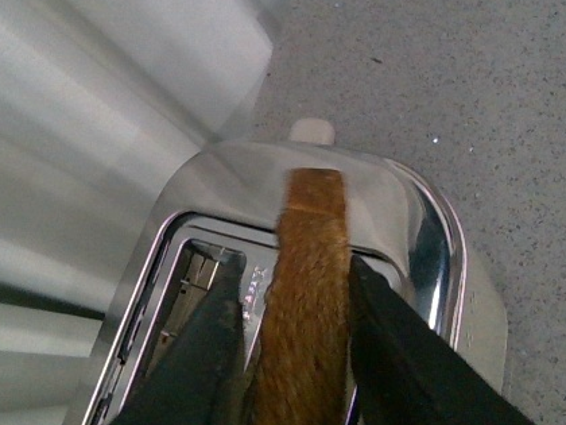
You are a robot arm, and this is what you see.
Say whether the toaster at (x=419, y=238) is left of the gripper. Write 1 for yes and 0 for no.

0

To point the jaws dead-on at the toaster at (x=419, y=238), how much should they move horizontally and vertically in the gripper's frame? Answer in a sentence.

The sideways and vertical offset from the gripper's axis to the toaster at (x=419, y=238) is 58 millimeters right and 57 millimeters down.

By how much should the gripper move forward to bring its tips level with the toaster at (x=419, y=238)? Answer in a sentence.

Along where the gripper points, the separation between its tips and the toaster at (x=419, y=238) is 77 millimeters.

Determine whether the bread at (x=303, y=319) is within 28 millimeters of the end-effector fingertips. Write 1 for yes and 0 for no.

1

